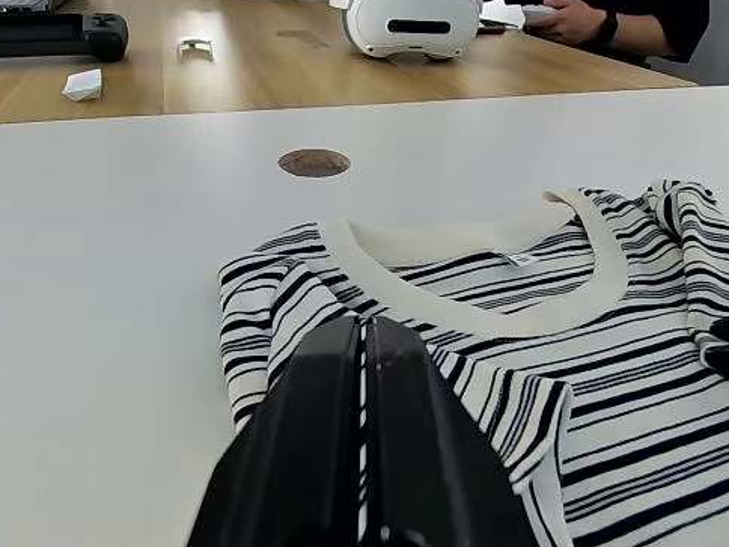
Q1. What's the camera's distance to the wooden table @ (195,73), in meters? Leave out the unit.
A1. 0.526

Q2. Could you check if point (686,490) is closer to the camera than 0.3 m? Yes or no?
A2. yes

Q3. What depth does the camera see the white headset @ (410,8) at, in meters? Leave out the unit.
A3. 0.572

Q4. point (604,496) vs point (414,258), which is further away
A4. point (414,258)

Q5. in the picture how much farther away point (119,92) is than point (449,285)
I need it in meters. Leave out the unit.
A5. 0.248

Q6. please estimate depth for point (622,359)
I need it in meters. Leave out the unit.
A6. 0.173

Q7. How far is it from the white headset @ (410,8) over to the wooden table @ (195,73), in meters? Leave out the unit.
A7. 0.263

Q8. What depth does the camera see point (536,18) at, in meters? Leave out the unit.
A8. 0.933

